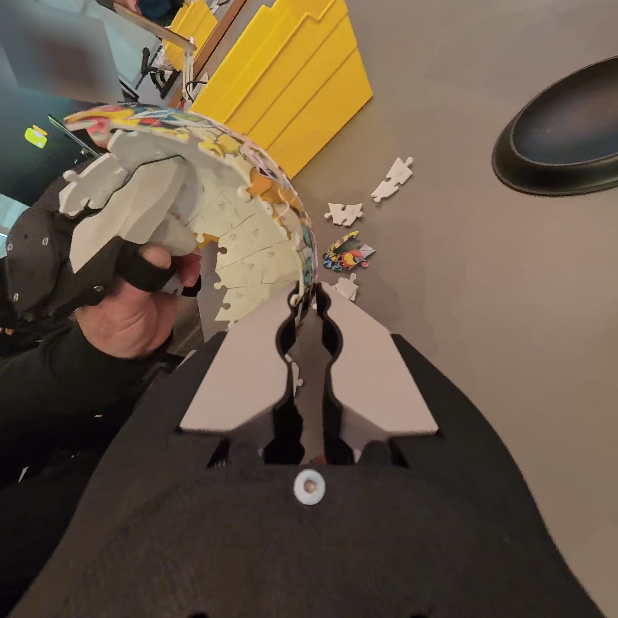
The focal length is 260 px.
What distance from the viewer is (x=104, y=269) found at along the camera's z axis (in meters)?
0.152

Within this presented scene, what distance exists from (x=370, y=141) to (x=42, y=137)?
3.925 m

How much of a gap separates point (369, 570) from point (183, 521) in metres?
0.032

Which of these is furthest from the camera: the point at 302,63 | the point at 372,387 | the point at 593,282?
the point at 302,63

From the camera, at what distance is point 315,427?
191 millimetres

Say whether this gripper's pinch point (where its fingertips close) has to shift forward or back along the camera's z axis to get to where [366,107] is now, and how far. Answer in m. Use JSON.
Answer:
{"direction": "forward", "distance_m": 0.145}

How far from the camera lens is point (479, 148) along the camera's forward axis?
19.2cm

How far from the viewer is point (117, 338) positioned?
8.13 inches

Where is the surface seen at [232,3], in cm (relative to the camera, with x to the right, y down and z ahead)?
(-34.2, -137.0, 116.1)

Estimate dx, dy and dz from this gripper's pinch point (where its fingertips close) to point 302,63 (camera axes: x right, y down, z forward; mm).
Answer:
(-7, -222, 98)

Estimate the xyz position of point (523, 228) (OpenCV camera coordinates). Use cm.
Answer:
(12.9, -4.8, 15.5)

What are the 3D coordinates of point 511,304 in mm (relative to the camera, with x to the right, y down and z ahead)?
(114, -2, 145)

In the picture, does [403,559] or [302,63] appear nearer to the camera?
[403,559]

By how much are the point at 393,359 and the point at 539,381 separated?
9.7 centimetres

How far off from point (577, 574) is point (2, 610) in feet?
1.068

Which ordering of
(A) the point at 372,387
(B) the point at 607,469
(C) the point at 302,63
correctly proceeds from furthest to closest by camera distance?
(C) the point at 302,63, (B) the point at 607,469, (A) the point at 372,387

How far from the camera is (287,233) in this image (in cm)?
10.1

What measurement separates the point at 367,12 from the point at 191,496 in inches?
23.20

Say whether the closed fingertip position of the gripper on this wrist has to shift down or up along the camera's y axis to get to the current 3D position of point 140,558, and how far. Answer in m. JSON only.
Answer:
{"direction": "down", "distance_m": 0.054}

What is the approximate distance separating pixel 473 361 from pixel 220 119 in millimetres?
499

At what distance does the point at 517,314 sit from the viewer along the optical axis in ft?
0.465

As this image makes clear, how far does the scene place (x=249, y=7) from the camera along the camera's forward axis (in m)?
1.044

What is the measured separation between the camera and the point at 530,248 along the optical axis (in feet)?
0.491

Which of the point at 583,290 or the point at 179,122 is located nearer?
the point at 179,122

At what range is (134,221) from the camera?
145 millimetres

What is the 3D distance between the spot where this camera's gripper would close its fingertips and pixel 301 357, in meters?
0.091

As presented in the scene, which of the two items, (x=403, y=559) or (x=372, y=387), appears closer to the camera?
(x=403, y=559)
